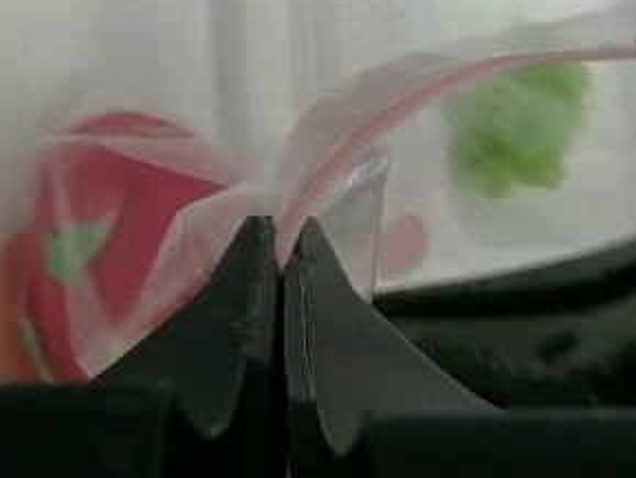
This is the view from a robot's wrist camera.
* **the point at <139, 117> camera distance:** 39 cm
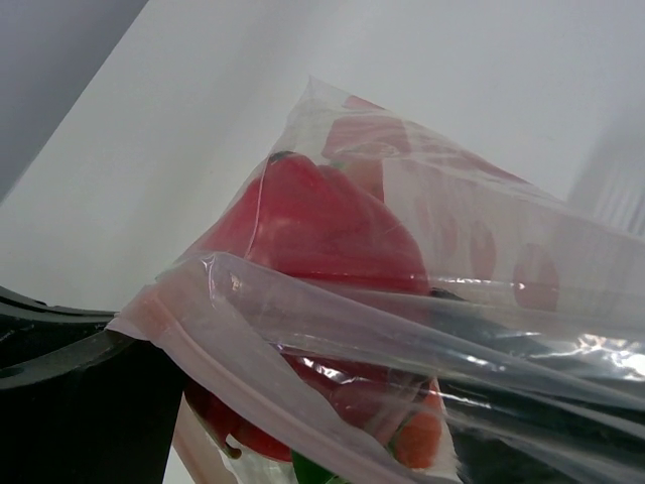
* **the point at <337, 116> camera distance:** 43 cm
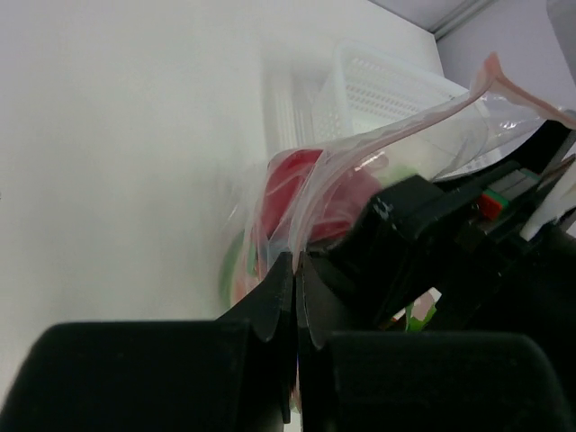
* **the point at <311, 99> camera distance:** 52 cm
